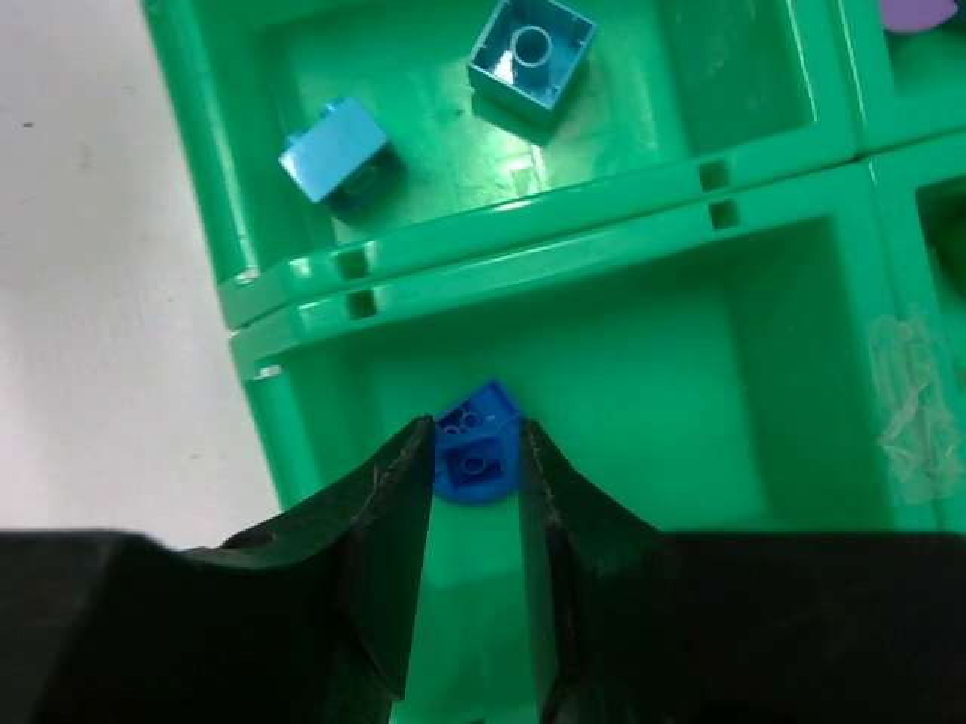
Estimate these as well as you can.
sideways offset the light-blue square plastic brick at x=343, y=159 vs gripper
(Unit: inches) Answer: Left by 1.7 inches.
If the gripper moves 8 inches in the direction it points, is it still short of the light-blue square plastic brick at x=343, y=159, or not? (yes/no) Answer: No.
